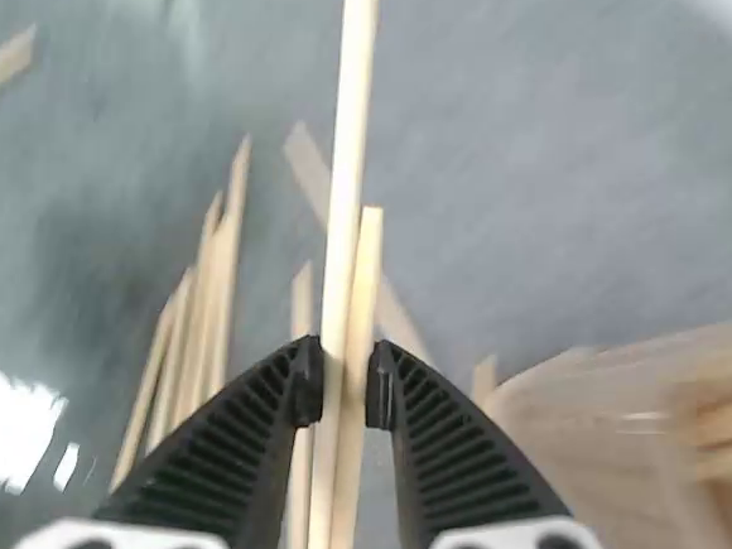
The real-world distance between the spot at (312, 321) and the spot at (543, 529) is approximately 23.2 centimetres.
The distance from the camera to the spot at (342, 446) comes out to 13.6 centimetres.
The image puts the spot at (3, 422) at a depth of 28.2 centimetres.
